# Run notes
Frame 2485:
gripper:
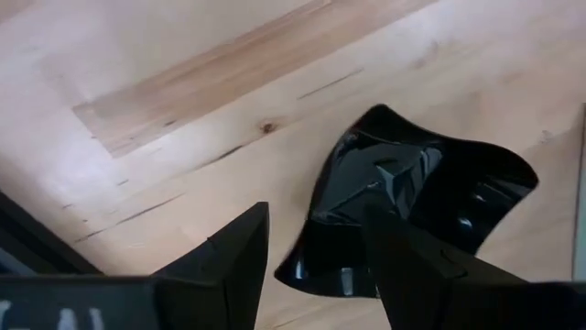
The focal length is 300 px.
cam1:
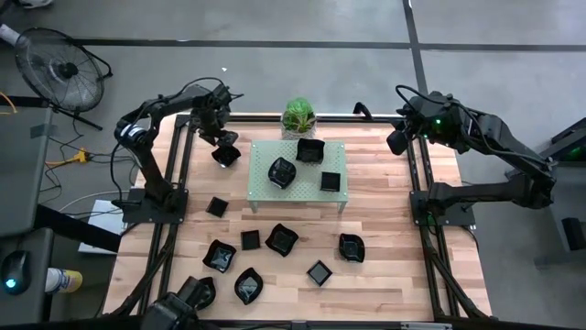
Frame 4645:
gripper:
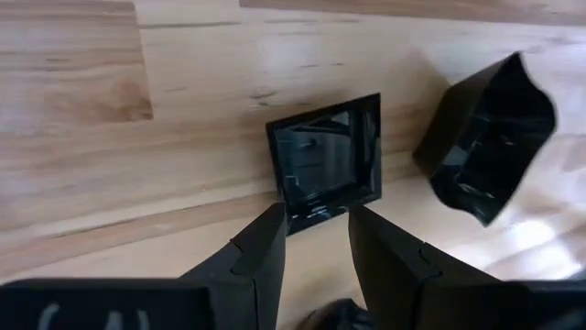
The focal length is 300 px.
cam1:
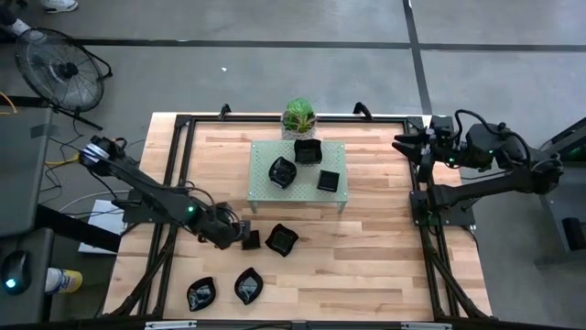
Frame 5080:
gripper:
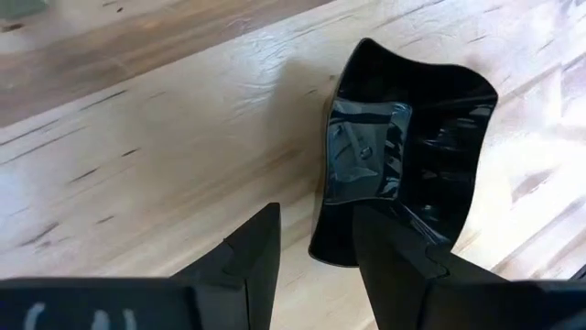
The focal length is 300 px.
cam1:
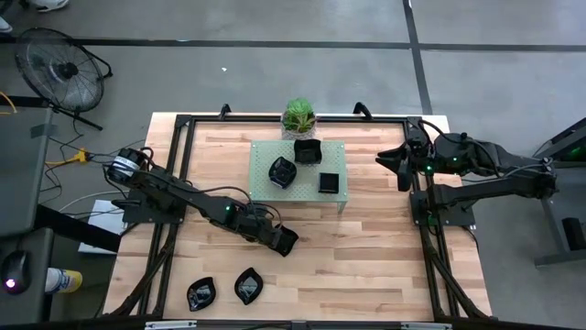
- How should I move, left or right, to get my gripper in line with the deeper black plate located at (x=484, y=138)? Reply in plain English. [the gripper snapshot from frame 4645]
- right
